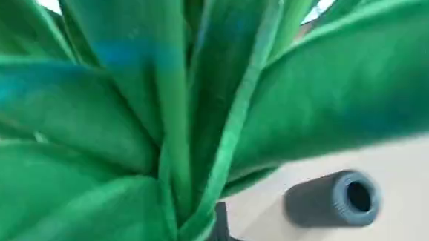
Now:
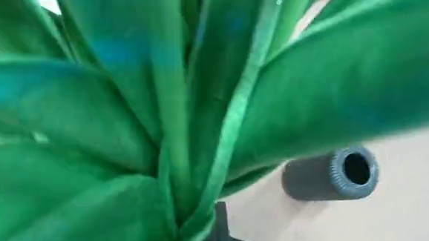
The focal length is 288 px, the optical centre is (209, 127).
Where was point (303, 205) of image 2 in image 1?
[305, 231]
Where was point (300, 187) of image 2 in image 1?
[303, 214]
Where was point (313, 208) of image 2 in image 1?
[315, 235]
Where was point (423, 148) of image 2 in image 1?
[423, 178]
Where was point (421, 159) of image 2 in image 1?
[421, 189]
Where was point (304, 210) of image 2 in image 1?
[306, 237]
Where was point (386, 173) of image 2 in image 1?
[388, 204]
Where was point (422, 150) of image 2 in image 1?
[422, 180]
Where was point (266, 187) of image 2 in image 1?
[269, 211]
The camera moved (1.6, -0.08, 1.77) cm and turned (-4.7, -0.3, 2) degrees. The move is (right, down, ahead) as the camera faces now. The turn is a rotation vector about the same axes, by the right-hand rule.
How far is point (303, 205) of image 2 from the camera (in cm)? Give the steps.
Same point in image 1: (305, 231)
Lens distortion: small
Corrected for the turn = (305, 231) rotated by (4.7, 0.3, -2) degrees = (307, 202)
Parallax in x = 307 − 303 = 4 px, too small to triangulate
Estimated depth ≈ 63.3 cm
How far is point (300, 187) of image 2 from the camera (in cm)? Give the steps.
Same point in image 1: (303, 214)
Lens distortion: small
Corrected for the turn = (303, 214) rotated by (4.7, 0.3, -2) degrees = (305, 186)
Parallax in x = 305 − 300 = 5 px, too small to triangulate
Estimated depth ≈ 54.8 cm
